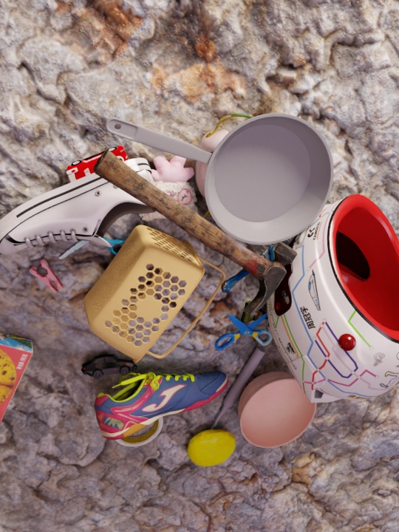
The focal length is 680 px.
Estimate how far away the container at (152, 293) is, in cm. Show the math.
Edges: (187, 242), (112, 347)
Physical span ≈ 20.1 cm
Span in pixels = √((187 - 112)² + (347 - 242)²) = 129 px
Depth = focal length × physical span / span in pixels = 680 × 20.1 / 129 = 106.0 cm
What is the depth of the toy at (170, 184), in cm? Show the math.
Edges: (160, 155), (160, 219)
Physical span ≈ 9.7 cm
Span in pixels = 219 - 155 = 64 px
Depth = focal length × physical span / span in pixels = 680 × 9.7 / 64 = 103.1 cm
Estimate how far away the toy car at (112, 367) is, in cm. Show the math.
Edges: (81, 371), (135, 364)
Physical span ≈ 9.2 cm
Span in pixels = √((135 - 81)² + (371 - 364)²) = 54 px
Depth = focal length × physical span / span in pixels = 680 × 9.2 / 54 = 115.9 cm
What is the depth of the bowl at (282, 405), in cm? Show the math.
Edges: (237, 409), (316, 409)
Physical span ≈ 14.6 cm
Span in pixels = 316 - 237 = 79 px
Depth = focal length × physical span / span in pixels = 680 × 14.6 / 79 = 125.7 cm
